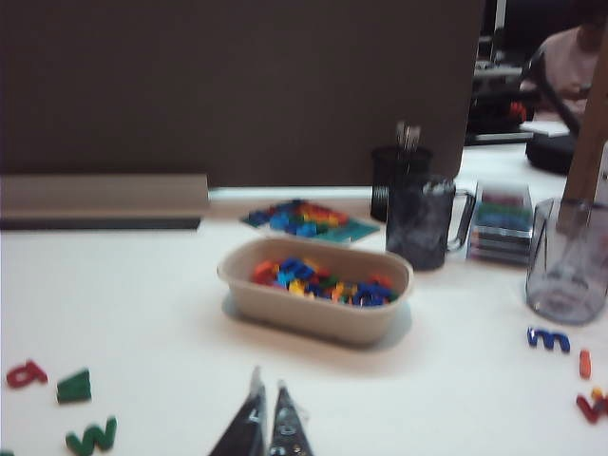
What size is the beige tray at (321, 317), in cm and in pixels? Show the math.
Real span ≈ 17.1 cm
Edge pixels: (218, 275), (401, 302)
Span in pixels = √((401 - 218)² + (302 - 275)²) = 185 px
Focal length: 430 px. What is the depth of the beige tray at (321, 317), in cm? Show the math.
Distance from the camera = focal length · real span / span in pixels = 430 · 17.1 / 185 = 39.7 cm
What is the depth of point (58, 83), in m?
0.656
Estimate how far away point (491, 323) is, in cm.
42.2
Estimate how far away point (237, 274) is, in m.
0.450
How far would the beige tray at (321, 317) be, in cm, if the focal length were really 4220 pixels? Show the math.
Distance from the camera = focal length · real span / span in pixels = 4220 · 17.1 / 185 = 390.1 cm
